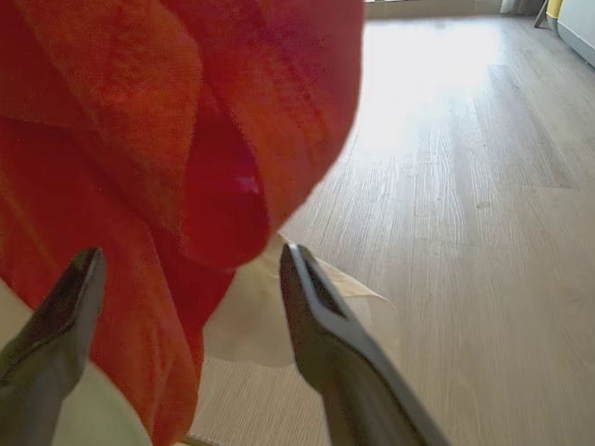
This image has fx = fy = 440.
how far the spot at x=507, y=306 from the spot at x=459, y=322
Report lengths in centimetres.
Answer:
9.4
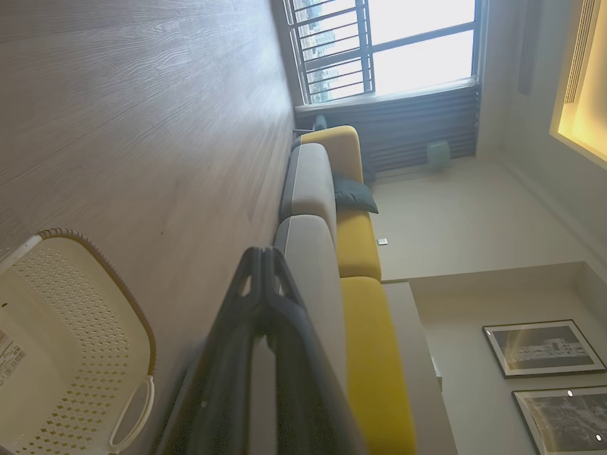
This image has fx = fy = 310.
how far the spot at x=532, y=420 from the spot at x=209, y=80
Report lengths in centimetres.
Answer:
257.2
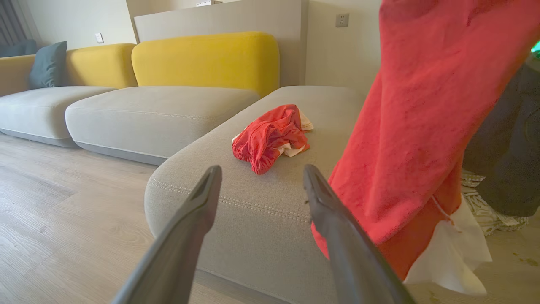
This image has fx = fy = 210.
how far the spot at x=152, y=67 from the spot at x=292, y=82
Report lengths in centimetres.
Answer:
102.0
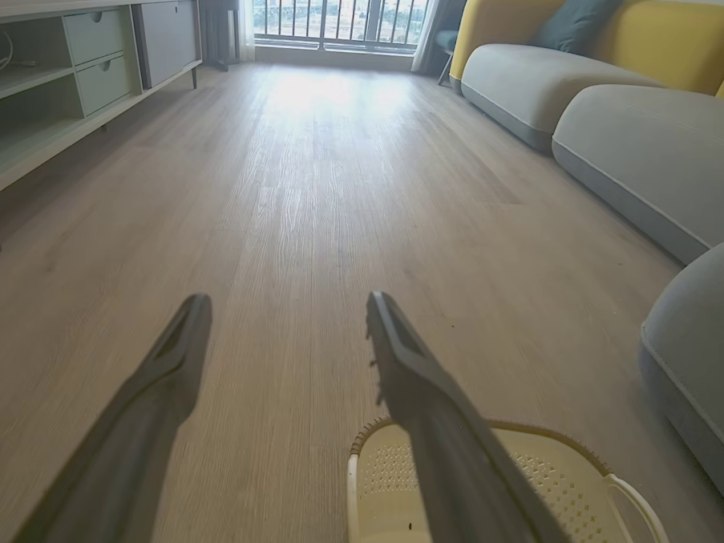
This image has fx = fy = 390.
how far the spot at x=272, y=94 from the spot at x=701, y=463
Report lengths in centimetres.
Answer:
246.0
